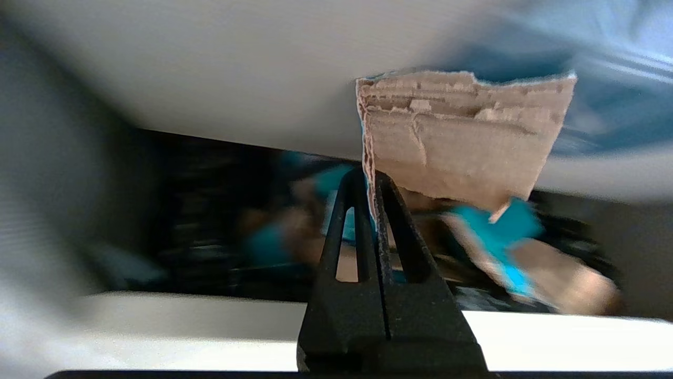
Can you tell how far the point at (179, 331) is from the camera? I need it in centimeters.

13.6 cm.

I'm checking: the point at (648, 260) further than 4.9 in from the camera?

Yes.

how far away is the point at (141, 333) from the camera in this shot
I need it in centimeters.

13.1 cm.

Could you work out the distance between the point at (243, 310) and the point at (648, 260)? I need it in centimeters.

29.3 cm.

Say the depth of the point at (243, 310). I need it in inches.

5.5 in.

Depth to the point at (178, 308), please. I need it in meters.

0.136 m.

